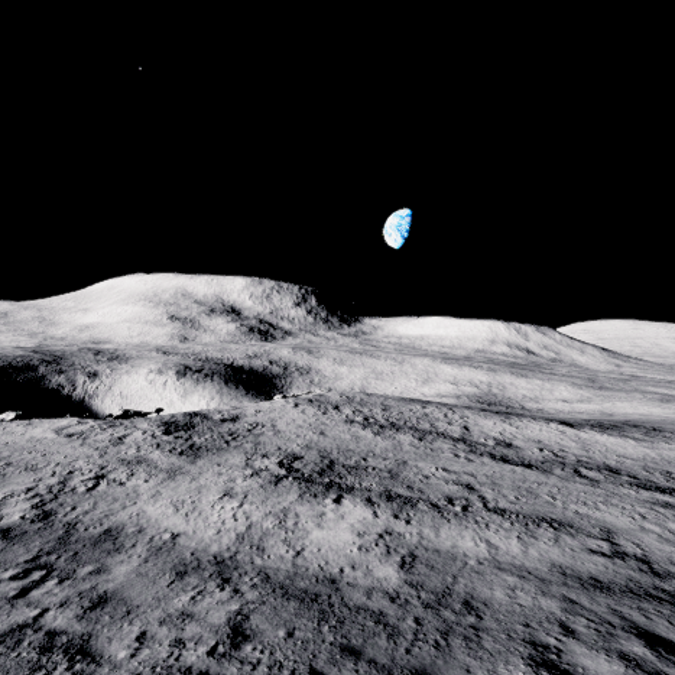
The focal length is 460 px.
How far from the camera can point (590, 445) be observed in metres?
36.4

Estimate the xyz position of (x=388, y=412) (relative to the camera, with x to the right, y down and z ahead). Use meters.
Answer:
(5.54, 8.33, 48.14)

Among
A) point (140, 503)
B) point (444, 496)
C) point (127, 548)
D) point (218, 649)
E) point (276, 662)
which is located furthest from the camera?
point (444, 496)

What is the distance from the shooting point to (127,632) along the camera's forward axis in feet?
32.5

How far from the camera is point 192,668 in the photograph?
27.3 ft

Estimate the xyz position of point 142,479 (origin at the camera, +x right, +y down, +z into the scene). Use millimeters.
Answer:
(-9509, 7214, 23454)

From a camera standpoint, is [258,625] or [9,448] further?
[9,448]

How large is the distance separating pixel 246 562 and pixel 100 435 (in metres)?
23.4

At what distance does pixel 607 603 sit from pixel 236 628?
31.1 ft

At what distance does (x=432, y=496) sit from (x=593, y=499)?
8.35m

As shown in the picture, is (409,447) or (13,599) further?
(409,447)

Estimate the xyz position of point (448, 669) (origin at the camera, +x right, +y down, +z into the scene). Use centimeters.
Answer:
(210, 632, 804)

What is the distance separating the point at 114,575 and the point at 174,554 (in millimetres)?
2039

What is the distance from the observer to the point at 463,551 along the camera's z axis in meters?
14.9

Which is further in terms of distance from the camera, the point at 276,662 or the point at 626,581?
the point at 626,581

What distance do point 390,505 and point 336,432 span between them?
1779cm

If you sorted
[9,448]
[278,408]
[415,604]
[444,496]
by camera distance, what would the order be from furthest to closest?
[278,408] > [9,448] > [444,496] > [415,604]

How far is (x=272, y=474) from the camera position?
2482 centimetres

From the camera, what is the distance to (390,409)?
50.1m

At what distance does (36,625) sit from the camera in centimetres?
1029

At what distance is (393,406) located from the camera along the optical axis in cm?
5218

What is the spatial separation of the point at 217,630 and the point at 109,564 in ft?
18.7

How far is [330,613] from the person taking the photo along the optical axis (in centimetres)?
1053
